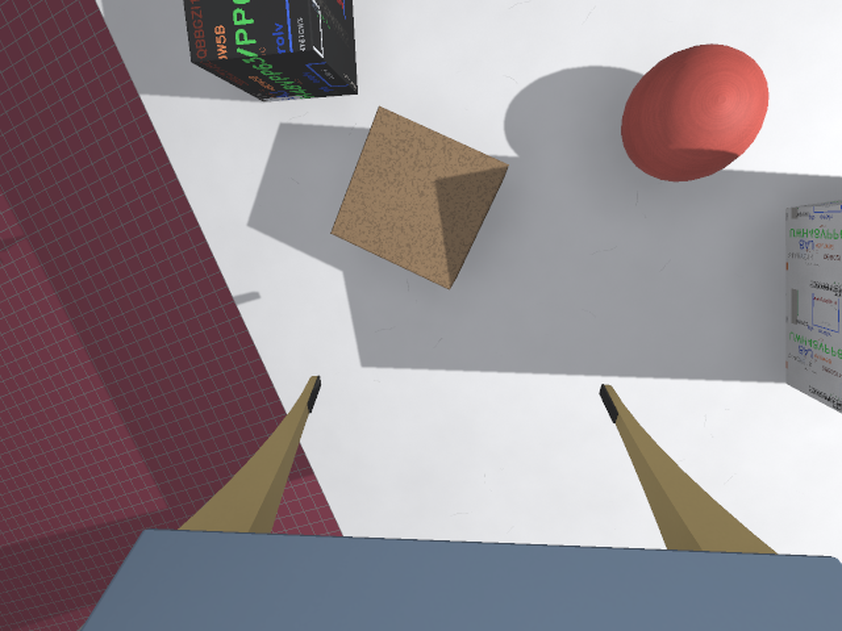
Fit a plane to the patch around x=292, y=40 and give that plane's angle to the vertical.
Approx. 90°

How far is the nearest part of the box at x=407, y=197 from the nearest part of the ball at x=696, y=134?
Approx. 0.066 metres

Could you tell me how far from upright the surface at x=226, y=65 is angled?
Approx. 1°

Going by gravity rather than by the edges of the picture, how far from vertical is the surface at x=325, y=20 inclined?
Approx. 0°

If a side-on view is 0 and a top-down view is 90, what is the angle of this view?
Approx. 75°

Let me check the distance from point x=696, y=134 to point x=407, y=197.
Approx. 0.146 metres

